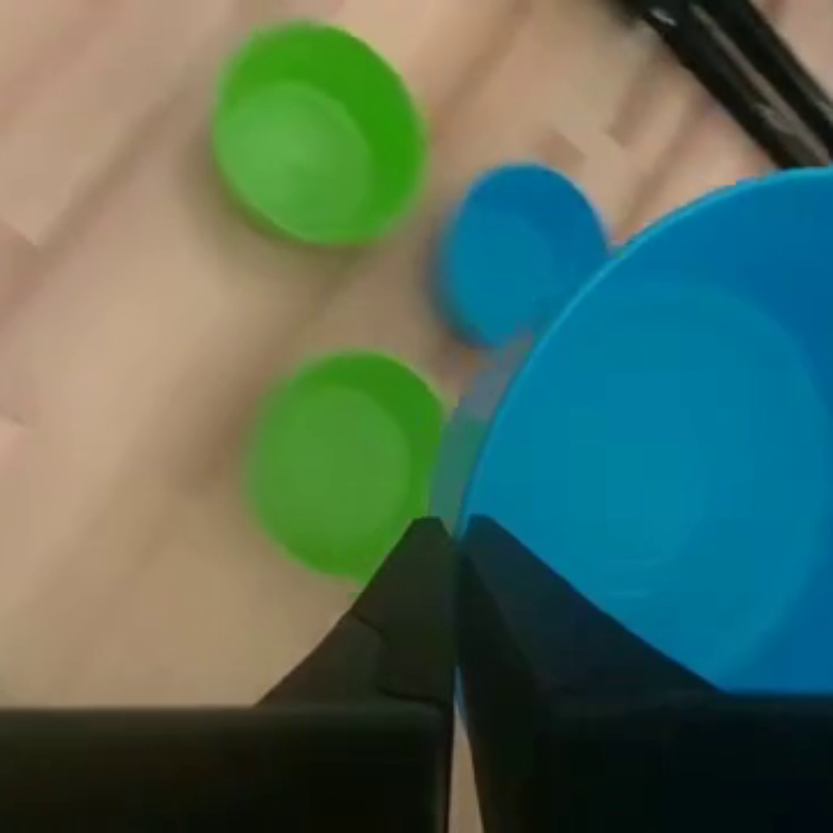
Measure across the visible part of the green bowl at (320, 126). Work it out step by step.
Actual size ~ 11.7 cm
Opposite edges: (215, 113), (426, 155)
Apparent size = sqrt((426 - 215)**2 + (155 - 113)**2) = 215 px
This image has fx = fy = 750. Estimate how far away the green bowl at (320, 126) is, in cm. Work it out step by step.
Depth = focal length * actual size / apparent size = 750 * 11.7 / 215 = 40.8 cm
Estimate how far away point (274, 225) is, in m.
0.396
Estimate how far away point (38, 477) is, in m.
0.364
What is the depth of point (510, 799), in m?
0.074
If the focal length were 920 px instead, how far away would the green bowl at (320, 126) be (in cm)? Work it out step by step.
Depth = focal length * actual size / apparent size = 920 * 11.7 / 215 = 50.1 cm
